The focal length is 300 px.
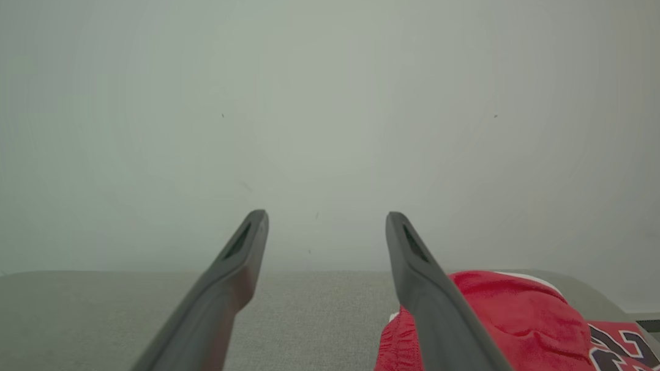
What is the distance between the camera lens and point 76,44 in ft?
2.024

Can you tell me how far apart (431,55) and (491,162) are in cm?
24.0

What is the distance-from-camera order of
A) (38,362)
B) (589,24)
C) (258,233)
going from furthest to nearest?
(589,24) > (38,362) > (258,233)

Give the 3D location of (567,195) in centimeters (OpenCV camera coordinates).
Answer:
(47.6, 2.0, 58.7)

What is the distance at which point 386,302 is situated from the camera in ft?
1.199

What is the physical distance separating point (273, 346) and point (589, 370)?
0.263m

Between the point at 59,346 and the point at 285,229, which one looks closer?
the point at 59,346

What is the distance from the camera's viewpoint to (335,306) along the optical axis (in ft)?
1.194

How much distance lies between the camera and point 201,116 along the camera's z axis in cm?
63.5

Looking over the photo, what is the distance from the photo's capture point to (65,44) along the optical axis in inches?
24.37

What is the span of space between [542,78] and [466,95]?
133 millimetres

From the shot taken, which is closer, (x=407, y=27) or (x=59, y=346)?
(x=59, y=346)

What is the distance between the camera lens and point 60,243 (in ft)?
2.645

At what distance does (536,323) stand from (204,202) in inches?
25.87

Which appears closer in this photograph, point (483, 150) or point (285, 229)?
point (483, 150)

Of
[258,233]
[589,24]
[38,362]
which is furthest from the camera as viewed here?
[589,24]

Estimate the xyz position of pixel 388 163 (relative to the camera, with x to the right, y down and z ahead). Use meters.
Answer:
(0.120, -0.044, 0.614)

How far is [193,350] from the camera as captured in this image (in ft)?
0.200

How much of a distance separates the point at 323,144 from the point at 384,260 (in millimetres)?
301

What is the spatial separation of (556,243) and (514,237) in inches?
3.45

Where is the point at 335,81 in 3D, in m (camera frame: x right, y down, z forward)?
(0.011, -0.202, 0.576)

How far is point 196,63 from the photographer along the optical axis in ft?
1.967

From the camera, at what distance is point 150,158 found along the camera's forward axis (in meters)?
0.683
